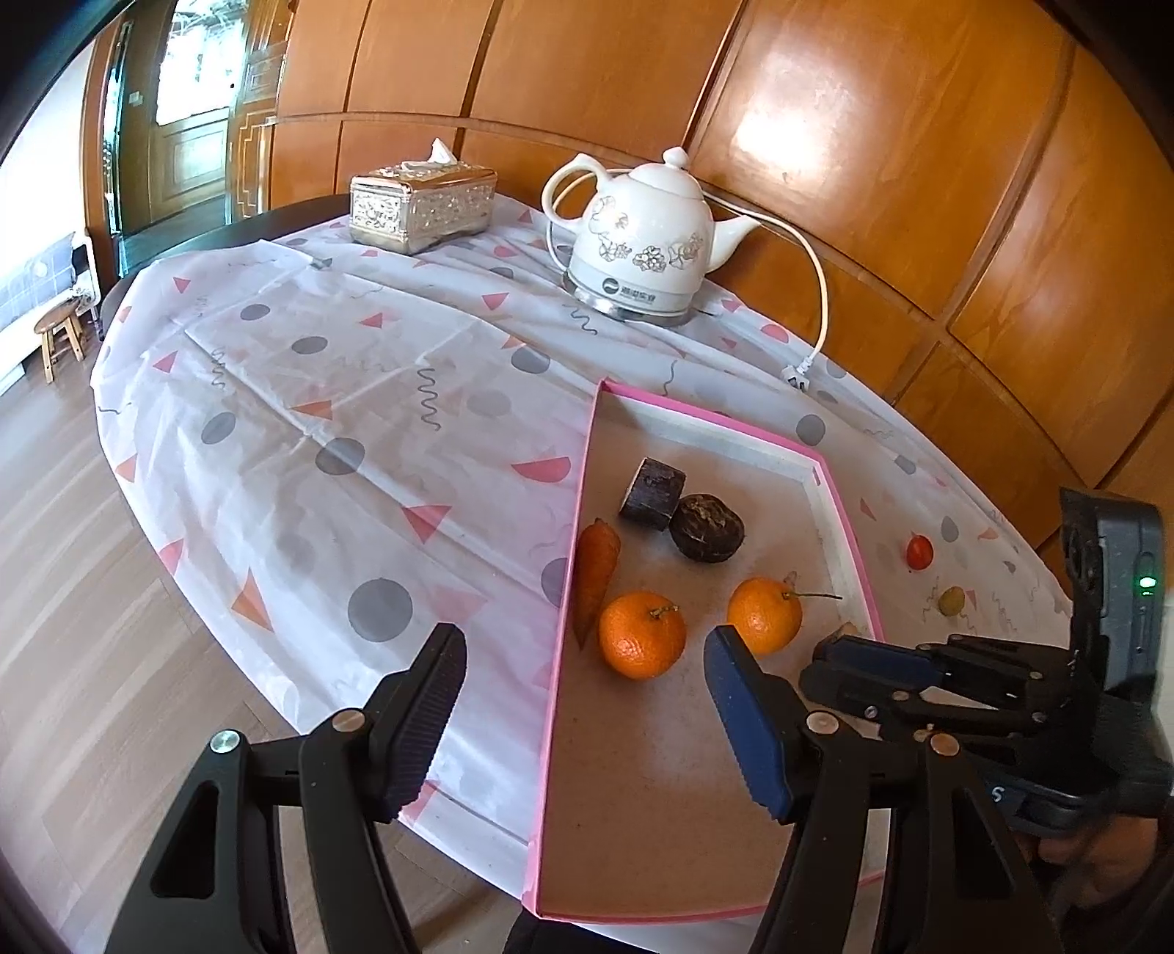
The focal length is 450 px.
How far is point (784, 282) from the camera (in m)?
0.480
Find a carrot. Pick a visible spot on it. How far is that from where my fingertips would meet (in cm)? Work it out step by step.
Where the fingertips would meet: pixel (582, 628), depth ≈ 13.1 cm
Carrot: pixel (595, 573), depth ≈ 21.4 cm
Forward = object depth − fingertip depth = 21.4 − 13.1 = 8.3 cm
Right of the fingertips ≈ 0.6 cm
Down from the fingertips ≈ -0.5 cm
Total distance = √(forward² + right² + down²) = √(8.3² + 0.6² + (-0.5)²) = 8.3 cm
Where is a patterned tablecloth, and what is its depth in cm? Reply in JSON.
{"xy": [331, 412], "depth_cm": 25.8}
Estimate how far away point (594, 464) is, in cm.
28.3
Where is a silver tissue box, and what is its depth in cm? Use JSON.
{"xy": [423, 199], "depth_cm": 40.8}
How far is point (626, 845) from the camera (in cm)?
14.8
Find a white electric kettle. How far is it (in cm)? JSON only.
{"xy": [639, 243], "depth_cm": 38.8}
